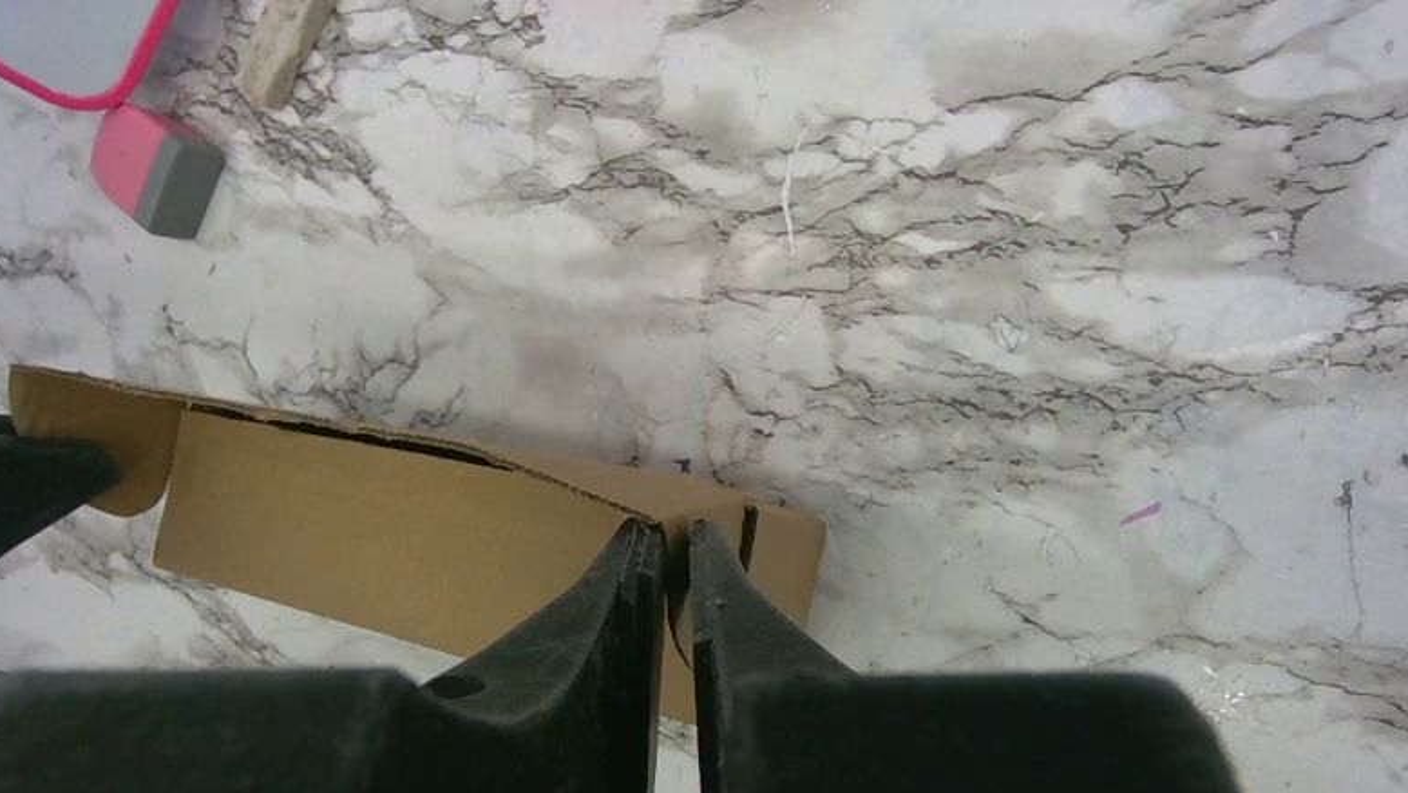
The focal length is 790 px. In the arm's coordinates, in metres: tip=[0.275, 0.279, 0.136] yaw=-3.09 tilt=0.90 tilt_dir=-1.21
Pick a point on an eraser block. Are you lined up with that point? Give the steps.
Eraser block: pixel (158, 167)
Spot straight below the gripper: (821, 483)
Gap right in the picture ≈ -0.272 m
Gap up in the picture ≈ 0.130 m
Picture right, in the arm's axes = (cos(yaw), sin(yaw)) = (cos(-3.09), sin(-3.09)) = (-0.999, -0.052)
Picture up, in the arm's axes = (-sin(yaw), cos(yaw)) = (0.052, -0.999)
Move = gap right · picture right + gap up · picture up = -0.272 · (-0.999, -0.052) + 0.130 · (0.052, -0.999) = (0.278, -0.116) m
Goal = tip + move = (0.275, 0.279) + (0.278, -0.116) = (0.553, 0.163) m
Length of the move = √(0.278² + (-0.116)²) = 0.301 m
Lined up (within 0.02 m)? 0.301 ≥ 0.02, so no
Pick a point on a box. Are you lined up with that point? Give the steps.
Box: pixel (418, 535)
Spot straight below the gripper: (821, 483)
Gap right in the picture ≈ -0.081 m
Gap up in the picture ≈ -0.006 m
Picture right, in the arm's axes = (cos(yaw), sin(yaw)) = (cos(-3.09), sin(-3.09)) = (-0.999, -0.052)
Picture up, in the arm's axes = (-sin(yaw), cos(yaw)) = (0.052, -0.999)
Move = gap right · picture right + gap up · picture up = -0.081 · (-0.999, -0.052) + (-0.006) · (0.052, -0.999) = (0.081, 0.010) m
Goal = tip + move = (0.275, 0.279) + (0.081, 0.010) = (0.356, 0.289) m
Length of the move = √(0.081² + 0.010²) = 0.082 m
Lined up (within 0.02 m)? 0.082 ≥ 0.02, so no
